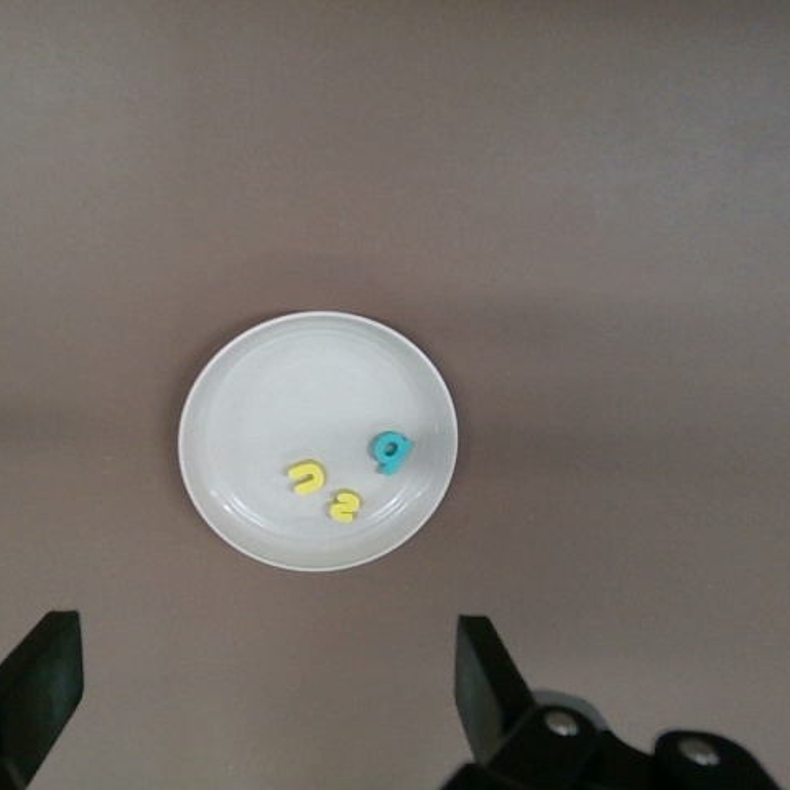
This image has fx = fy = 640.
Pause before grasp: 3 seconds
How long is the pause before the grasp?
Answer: The pause before the grasp is 3 seconds.
How far up or down in the gripper frame must the TCP shift to be aligned with the beige plate at x=280, y=389?
Answer: Up: 3.1 cm
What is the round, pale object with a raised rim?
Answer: It is a plate.
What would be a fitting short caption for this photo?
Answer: Foam-like letters on a plate
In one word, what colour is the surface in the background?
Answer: Brown
